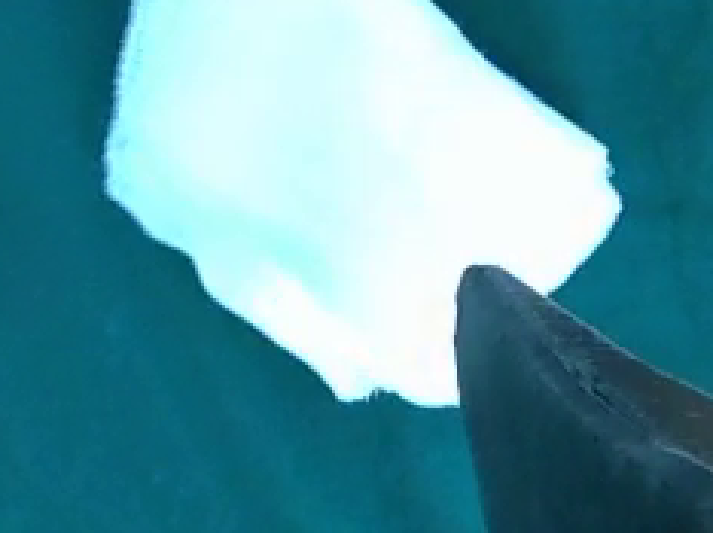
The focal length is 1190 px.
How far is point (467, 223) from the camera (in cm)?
18.1
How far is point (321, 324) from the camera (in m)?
0.191
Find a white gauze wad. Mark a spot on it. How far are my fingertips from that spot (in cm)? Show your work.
Where the fingertips would meet: at (168, 300), depth: about 14.9 cm
White gauze wad: at (312, 135), depth: about 17.9 cm
Forward = object depth - fingertip depth = 17.9 - 14.9 = 3.0 cm
Right of the fingertips: about 2.0 cm
Down from the fingertips: about -2.1 cm
Straight-line distance = sqrt(forward^2 + right^2 + down^2) = sqrt(3.0^2 + 2.0^2 + (-2.1)^2) = 4.2 cm
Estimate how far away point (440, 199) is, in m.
0.181
